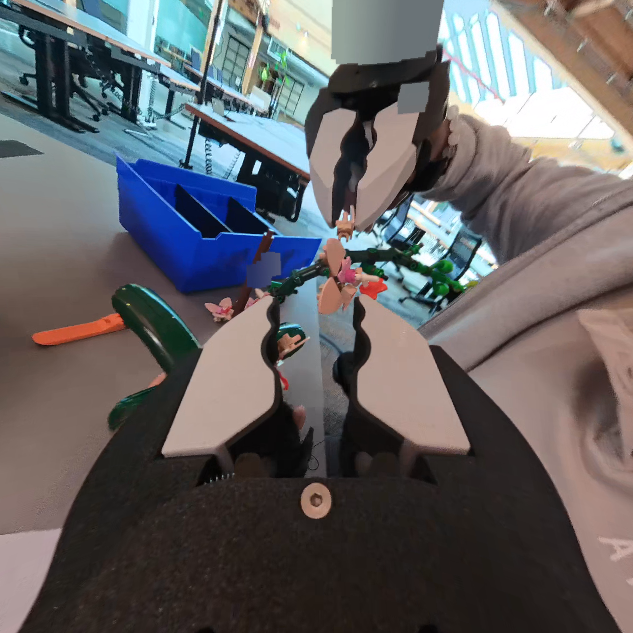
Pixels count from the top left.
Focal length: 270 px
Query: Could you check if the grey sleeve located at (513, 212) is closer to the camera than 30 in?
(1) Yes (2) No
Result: 1
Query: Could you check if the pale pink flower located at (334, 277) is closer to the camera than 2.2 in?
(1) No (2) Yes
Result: 1
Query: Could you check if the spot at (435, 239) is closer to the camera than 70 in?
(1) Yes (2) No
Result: 2
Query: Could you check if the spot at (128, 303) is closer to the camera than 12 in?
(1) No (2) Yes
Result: 2
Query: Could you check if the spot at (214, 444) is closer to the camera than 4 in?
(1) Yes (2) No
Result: 1
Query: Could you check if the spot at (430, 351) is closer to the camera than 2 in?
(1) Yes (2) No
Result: 2
